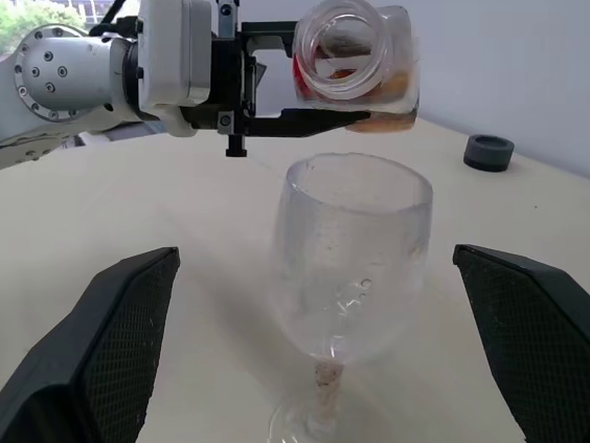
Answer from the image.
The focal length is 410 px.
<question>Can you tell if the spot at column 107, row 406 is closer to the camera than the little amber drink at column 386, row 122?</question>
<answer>Yes</answer>
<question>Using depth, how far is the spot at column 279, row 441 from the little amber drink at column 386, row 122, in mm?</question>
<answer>197 millimetres</answer>
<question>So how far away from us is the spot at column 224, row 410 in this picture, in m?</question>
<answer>0.266 metres</answer>
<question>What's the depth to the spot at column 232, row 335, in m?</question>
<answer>0.319 metres</answer>
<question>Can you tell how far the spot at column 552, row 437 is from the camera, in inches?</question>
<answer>2.7 inches</answer>
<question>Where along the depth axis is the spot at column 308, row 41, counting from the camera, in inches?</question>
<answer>7.4 inches</answer>
